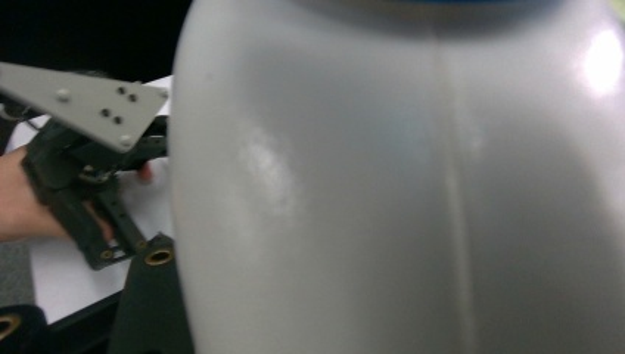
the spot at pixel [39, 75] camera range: 6.7 inches
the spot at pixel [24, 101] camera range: 6.4 inches
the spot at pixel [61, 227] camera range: 8.6 inches
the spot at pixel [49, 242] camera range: 10.7 inches
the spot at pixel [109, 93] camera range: 7.6 inches
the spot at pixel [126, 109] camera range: 7.7 inches
